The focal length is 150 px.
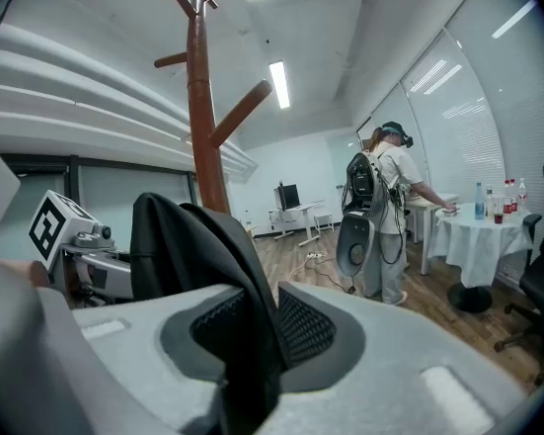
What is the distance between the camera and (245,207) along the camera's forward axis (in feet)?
13.115

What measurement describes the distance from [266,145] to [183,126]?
2.936 metres

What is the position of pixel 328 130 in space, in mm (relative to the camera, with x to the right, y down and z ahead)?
(1568, -2337, 3594)

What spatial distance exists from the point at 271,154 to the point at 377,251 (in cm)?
366.1

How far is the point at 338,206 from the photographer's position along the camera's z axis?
378.6cm

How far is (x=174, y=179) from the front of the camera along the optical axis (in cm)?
203.4

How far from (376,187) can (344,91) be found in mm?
4124

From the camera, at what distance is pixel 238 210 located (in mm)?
3545

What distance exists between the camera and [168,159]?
157.8 cm

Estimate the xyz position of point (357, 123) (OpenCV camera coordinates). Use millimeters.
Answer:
(2241, -2377, 3145)

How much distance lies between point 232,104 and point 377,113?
124.97 inches

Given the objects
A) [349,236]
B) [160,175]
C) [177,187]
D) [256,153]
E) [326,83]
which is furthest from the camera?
[256,153]

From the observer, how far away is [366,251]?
2.902 feet

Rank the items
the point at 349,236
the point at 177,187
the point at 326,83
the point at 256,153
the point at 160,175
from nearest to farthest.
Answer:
1. the point at 349,236
2. the point at 160,175
3. the point at 177,187
4. the point at 326,83
5. the point at 256,153

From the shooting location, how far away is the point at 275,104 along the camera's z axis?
329.6 centimetres

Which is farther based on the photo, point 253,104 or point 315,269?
point 315,269

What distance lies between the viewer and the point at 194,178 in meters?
2.428

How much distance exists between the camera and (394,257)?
90.1 cm

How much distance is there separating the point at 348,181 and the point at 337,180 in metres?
2.911

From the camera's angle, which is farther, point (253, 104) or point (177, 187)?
point (177, 187)

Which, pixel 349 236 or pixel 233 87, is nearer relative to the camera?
pixel 349 236

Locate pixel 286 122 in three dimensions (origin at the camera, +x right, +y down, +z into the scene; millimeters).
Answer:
(451, -2701, 3771)

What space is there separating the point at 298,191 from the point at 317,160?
0.969 metres
